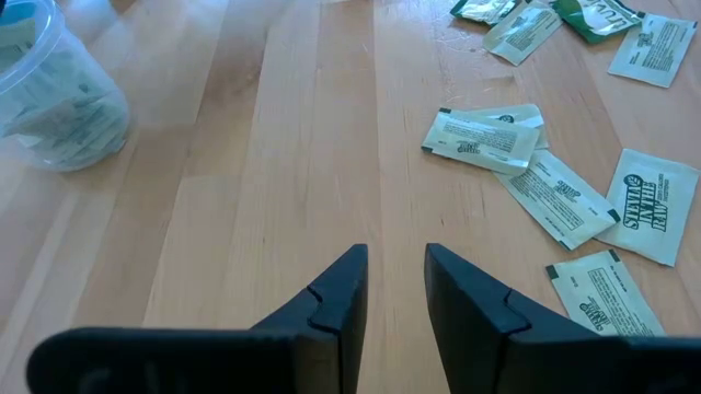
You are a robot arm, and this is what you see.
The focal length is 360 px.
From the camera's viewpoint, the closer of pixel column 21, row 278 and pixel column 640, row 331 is pixel column 640, row 331.
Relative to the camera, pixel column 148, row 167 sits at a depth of 25.7 cm.
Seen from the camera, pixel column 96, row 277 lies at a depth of 22.0 cm.
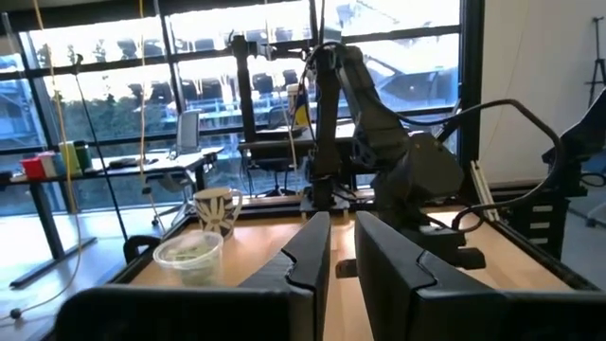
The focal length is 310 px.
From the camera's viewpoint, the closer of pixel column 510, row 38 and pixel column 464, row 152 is pixel column 464, row 152.
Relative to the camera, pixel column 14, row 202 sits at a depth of 346.3 cm.
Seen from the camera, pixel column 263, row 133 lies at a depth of 119.3 cm.
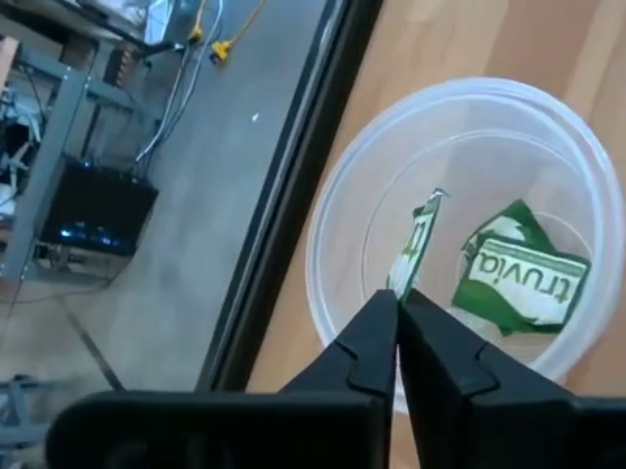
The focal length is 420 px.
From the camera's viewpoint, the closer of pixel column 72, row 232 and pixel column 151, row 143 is pixel column 72, row 232.
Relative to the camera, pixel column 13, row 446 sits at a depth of 253.0 cm.
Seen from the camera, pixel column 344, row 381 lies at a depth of 6.1 cm.
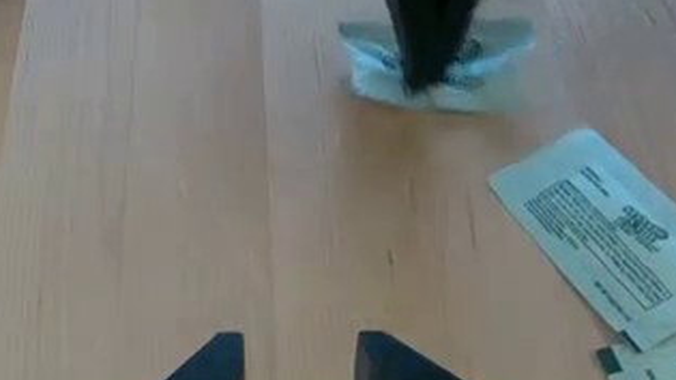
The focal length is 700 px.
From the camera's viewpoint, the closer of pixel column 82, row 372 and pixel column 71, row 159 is pixel column 82, row 372.
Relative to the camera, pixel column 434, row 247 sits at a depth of 20.4 cm.
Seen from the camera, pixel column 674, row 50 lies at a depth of 23.8 cm.
